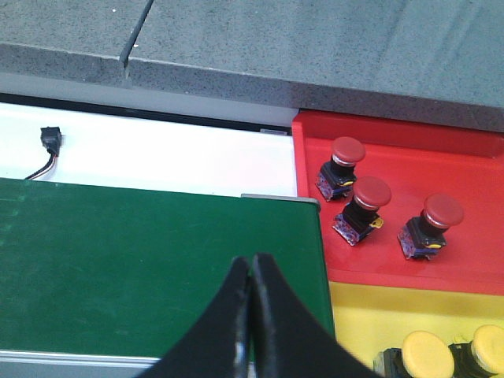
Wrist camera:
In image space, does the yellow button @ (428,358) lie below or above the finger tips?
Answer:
Below.
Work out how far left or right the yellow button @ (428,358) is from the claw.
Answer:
Right by 12.5 centimetres.
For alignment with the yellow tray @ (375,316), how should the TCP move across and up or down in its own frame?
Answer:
Right by 11.7 centimetres; down by 18.6 centimetres.
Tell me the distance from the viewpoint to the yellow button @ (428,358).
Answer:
28.2 centimetres.
